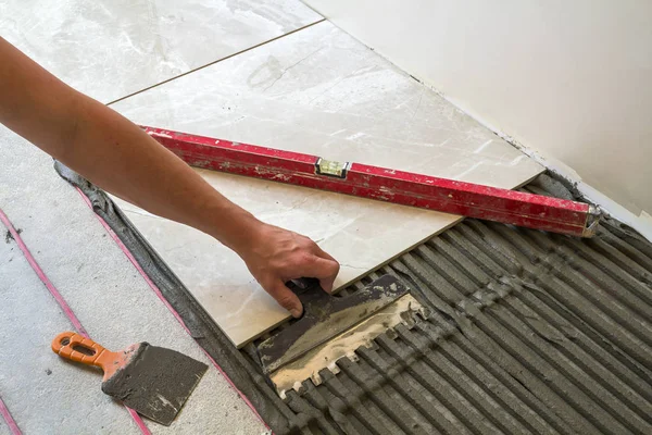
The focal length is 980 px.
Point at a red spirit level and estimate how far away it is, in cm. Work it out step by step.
Position in the image: (385, 183)
Edges: (143, 127), (597, 222)
Size in pixels = sqrt((597 - 143)^2 + (222 - 127)^2) = 464 px
Physical size ≈ 86.2 cm
Depth = focal length * physical size / size in pixels = 980 * 86.2 / 464 = 182.1 cm
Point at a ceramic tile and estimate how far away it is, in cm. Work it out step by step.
Position in the image: (325, 124)
Edges: (123, 209), (478, 124)
Size in pixels = sqrt((478 - 123)^2 + (209 - 124)^2) = 365 px
Physical size ≈ 74.1 cm
Depth = focal length * physical size / size in pixels = 980 * 74.1 / 365 = 199.0 cm
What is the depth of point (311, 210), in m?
1.83
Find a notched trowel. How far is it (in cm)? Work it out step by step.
Position in the image: (331, 330)
Edges: (264, 367), (405, 288)
Size in pixels = sqrt((405 - 264)^2 + (367 - 288)^2) = 162 px
Physical size ≈ 27.2 cm
Depth = focal length * physical size / size in pixels = 980 * 27.2 / 162 = 164.5 cm
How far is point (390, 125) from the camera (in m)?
2.01
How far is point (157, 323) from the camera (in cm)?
166.4
